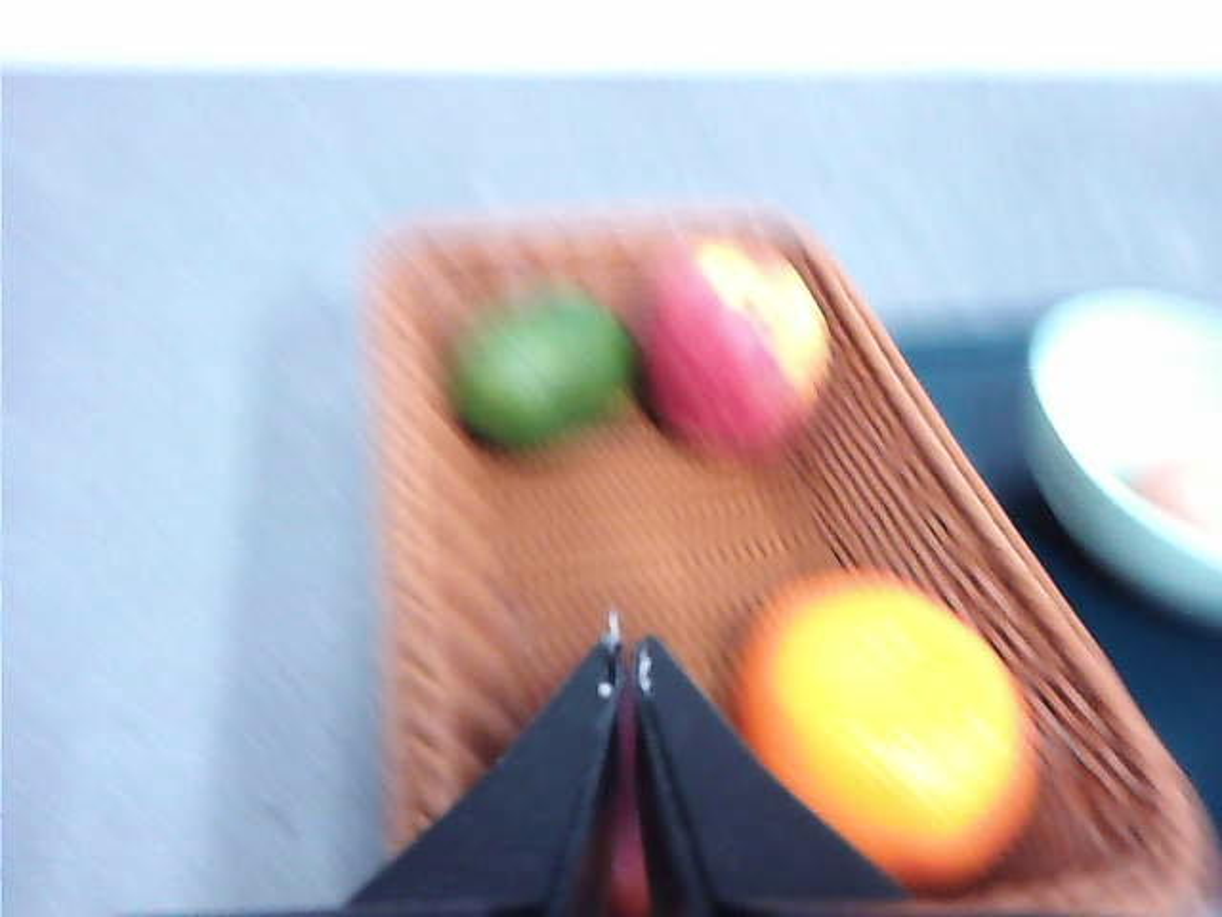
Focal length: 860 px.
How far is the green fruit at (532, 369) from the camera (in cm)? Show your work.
Real span ≈ 7.5 cm
Opposite edges: (455, 406), (623, 326)
Apparent span = √((623 - 455)² + (406 - 326)²) = 186 px
Depth = focal length × real span / apparent span = 860 × 7.5 / 186 = 34.7 cm
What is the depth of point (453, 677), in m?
0.236
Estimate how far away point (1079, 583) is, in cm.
35.5
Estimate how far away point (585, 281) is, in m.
0.386
